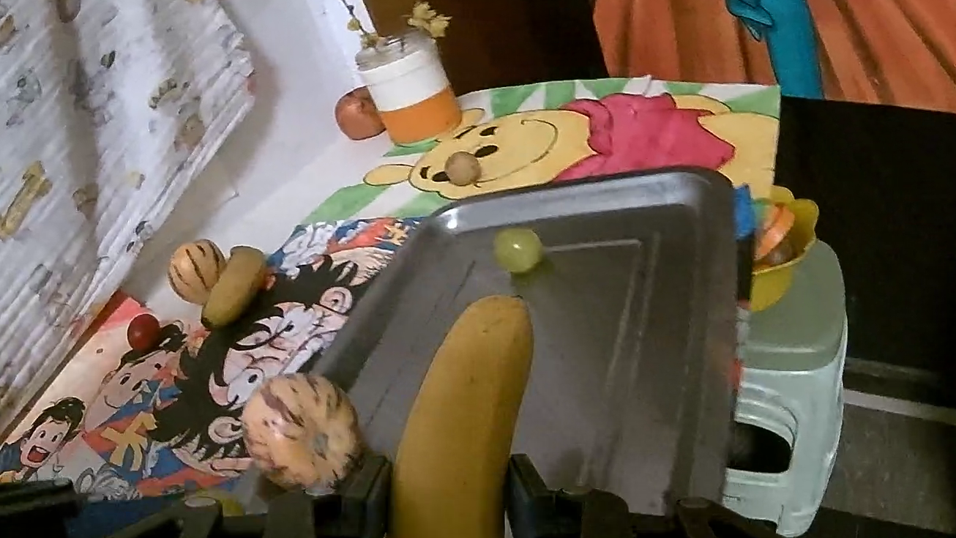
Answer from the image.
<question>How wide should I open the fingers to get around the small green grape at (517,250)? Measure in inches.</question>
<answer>About 1 inch.</answer>
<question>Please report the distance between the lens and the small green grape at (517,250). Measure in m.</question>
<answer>It's roughly 0.29 meters from the lens.</answer>
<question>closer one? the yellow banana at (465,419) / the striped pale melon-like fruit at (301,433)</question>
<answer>Should be the yellow banana.</answer>
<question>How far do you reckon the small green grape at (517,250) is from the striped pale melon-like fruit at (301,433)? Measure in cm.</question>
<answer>The distance is about 15 centimeters.</answer>
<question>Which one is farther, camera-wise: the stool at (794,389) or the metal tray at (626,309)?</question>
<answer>Farther: the stool</answer>
